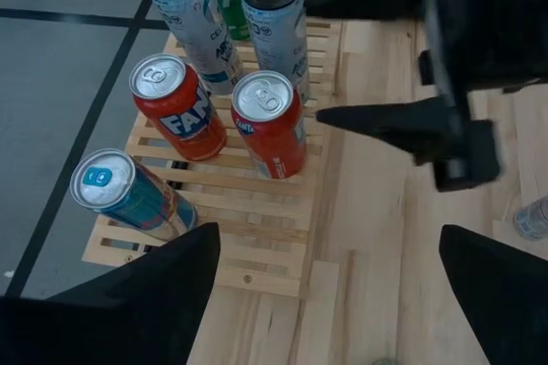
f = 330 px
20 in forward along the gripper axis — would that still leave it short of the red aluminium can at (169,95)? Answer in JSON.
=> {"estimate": false}
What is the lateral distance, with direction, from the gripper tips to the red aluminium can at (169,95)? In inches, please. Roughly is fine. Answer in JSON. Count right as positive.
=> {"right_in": -5}
